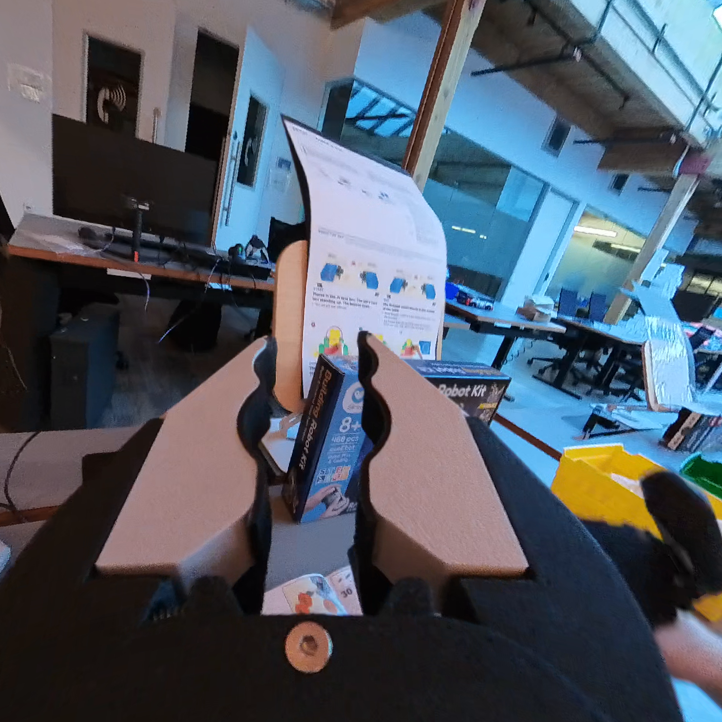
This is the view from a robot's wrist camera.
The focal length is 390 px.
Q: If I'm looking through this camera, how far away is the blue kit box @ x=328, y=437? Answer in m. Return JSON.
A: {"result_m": 0.469}
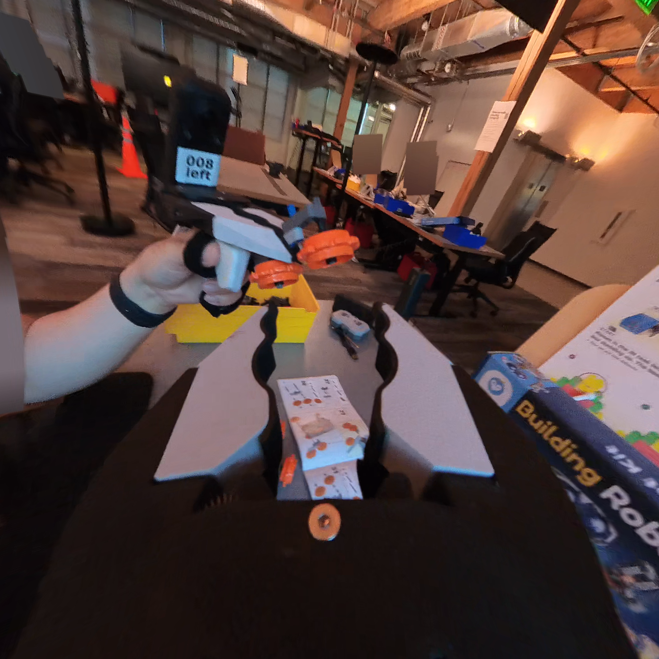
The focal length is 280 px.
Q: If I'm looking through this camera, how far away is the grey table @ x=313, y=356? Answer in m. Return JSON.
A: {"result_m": 0.618}
